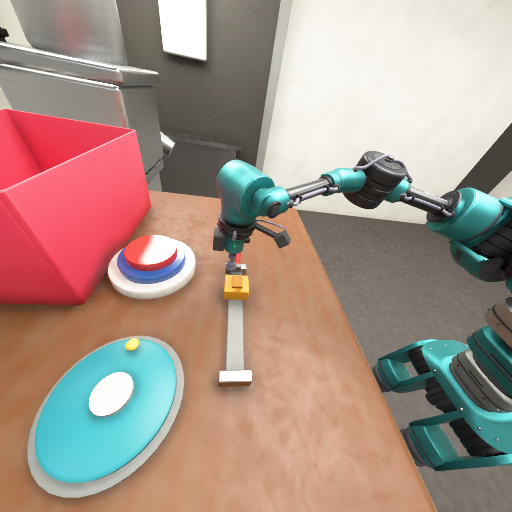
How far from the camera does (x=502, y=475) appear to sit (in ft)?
3.42

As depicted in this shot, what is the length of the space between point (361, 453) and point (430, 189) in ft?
13.00

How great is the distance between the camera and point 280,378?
378mm

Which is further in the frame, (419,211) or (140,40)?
(419,211)

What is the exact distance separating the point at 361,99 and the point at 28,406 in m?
3.18

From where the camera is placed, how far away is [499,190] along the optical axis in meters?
3.15

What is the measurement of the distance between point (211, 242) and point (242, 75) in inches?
86.55

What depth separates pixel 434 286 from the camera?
2.17 metres

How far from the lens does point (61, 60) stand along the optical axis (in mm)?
723

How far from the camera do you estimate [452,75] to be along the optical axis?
211.7 centimetres

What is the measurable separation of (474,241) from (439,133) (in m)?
3.24

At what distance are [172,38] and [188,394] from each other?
263.1 centimetres

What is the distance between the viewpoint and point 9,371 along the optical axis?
1.051 feet

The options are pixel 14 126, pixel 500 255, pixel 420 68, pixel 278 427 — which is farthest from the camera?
pixel 420 68

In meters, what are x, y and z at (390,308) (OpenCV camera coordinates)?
(1.267, 0.495, 1.817)

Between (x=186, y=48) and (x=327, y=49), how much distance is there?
136.1 cm

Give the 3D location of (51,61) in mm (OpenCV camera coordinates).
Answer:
(-766, -728, 722)

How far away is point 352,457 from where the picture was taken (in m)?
0.31

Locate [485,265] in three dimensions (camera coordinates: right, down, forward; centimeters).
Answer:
(46.0, 1.9, 38.7)

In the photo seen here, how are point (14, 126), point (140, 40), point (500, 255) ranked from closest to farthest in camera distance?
1. point (500, 255)
2. point (14, 126)
3. point (140, 40)

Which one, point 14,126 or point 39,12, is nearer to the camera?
point 14,126

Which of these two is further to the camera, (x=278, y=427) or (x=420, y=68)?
(x=420, y=68)

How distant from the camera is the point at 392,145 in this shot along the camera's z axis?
254.9 cm
